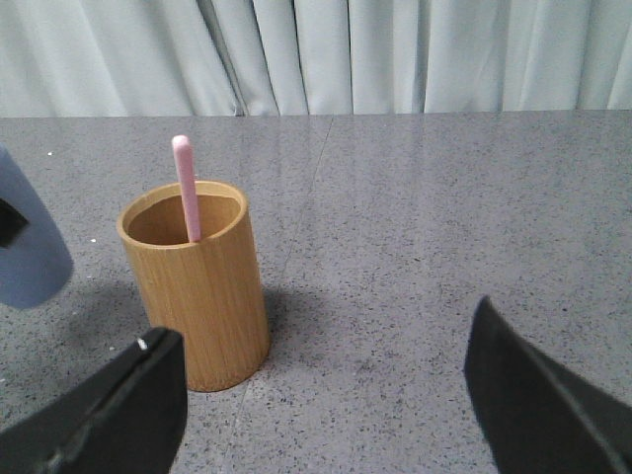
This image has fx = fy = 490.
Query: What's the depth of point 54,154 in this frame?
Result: 72.1 centimetres
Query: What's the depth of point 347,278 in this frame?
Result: 44.1 centimetres
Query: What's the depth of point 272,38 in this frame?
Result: 71.5 centimetres
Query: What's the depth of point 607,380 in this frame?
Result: 33.3 centimetres
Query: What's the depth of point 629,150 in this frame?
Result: 59.6 centimetres
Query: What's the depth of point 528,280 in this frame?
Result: 42.1 centimetres
